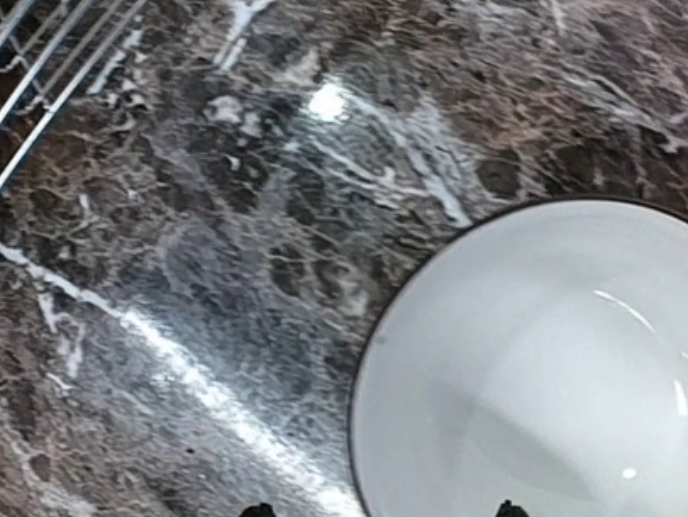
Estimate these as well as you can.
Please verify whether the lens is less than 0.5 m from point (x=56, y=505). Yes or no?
Yes
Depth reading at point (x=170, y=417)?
0.231 m
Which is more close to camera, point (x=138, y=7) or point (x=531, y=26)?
Point (x=531, y=26)
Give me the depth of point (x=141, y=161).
0.238 m
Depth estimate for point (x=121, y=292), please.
0.240 m
